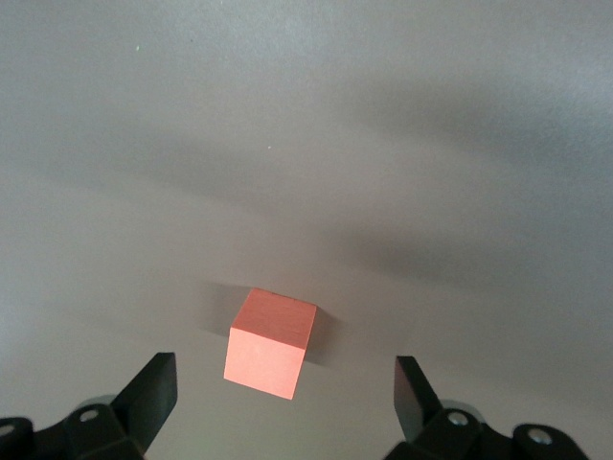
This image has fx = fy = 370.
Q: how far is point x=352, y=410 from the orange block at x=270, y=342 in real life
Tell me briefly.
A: It's about 16.2 centimeters.
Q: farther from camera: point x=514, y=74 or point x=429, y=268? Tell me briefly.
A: Point x=429, y=268 is further away.
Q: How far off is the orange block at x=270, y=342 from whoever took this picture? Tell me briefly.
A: Its depth is about 29.3 centimeters.
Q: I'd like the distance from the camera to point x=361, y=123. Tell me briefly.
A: Looks like 26.9 centimeters.
